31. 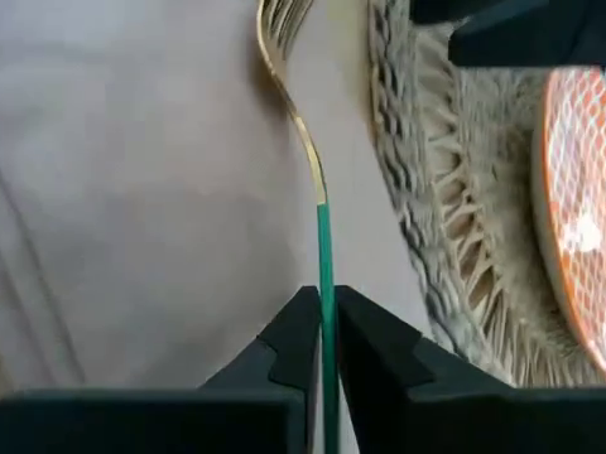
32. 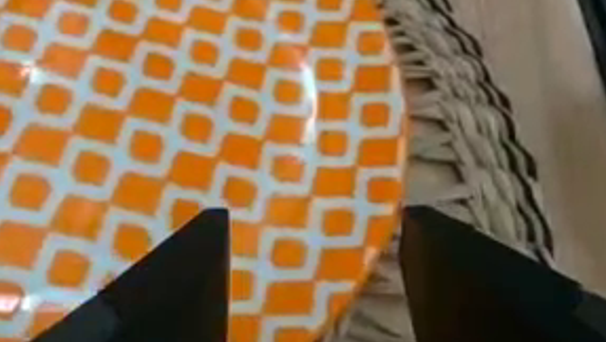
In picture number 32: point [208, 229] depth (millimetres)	94
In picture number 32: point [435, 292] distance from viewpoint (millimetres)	92
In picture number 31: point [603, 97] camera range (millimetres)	314
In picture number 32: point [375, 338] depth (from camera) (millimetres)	196
